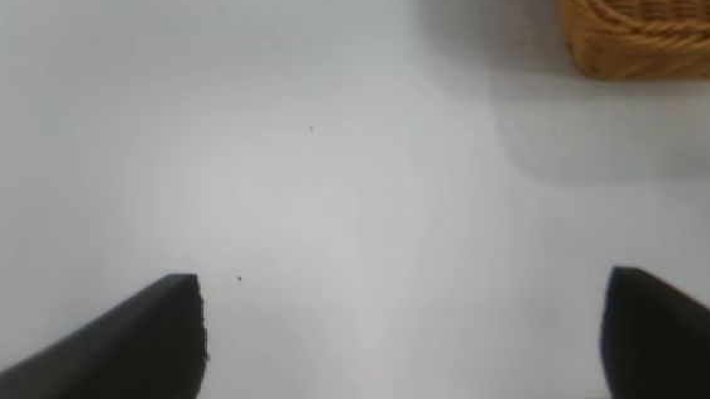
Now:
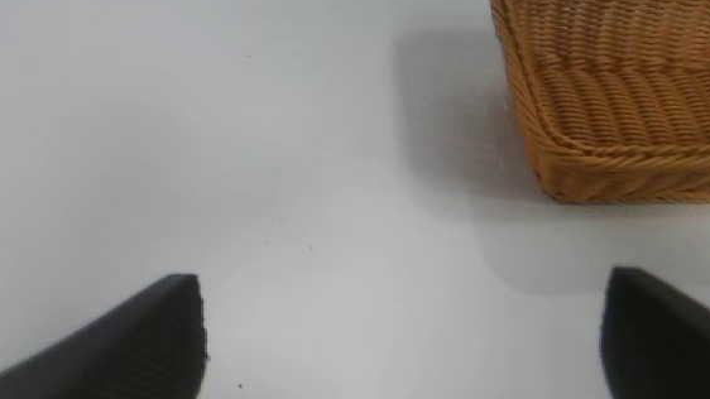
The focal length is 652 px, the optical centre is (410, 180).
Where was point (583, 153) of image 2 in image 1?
[630, 31]
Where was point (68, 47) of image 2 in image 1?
out of view
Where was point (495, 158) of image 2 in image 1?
[522, 21]
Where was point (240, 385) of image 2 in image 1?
[239, 278]
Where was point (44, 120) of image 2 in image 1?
out of view
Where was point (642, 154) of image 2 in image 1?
[699, 33]
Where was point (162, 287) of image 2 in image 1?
on the gripper
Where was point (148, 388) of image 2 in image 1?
on the gripper
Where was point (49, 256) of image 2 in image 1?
[24, 128]
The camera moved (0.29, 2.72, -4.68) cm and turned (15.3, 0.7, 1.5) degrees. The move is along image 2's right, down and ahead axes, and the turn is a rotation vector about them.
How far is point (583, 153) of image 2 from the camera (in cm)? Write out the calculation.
Same point in image 1: (630, 31)
Lens distortion: small
With the camera's turn undone = (630, 31) rotated by (-15.3, -0.7, -1.5) degrees = (614, 202)
Parallax in y = 202 − 153 = 49 px
Pixels from centre = 202 − 180 = 22 px
Depth = (focal length × move down − pixels from centre × move ahead) ÷ parallax = (652 × 2.72 − 22 × (-4.68)) ÷ 49 = (1773.44 − (-102.96)) ÷ 49 = 1876.4 ÷ 49 = 38.3 cm
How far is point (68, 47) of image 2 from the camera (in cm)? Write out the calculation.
Same point in image 1: out of view, so can't triangulate
Depth by eye ≈ 52.4 cm
